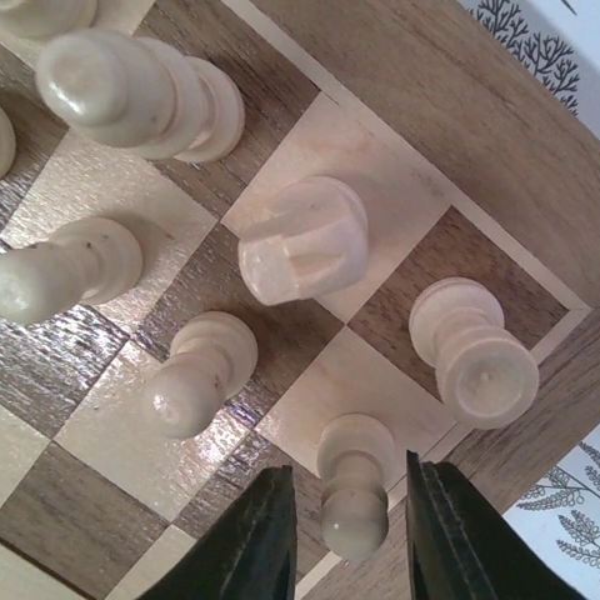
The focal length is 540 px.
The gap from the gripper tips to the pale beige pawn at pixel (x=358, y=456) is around 0.007 metres.
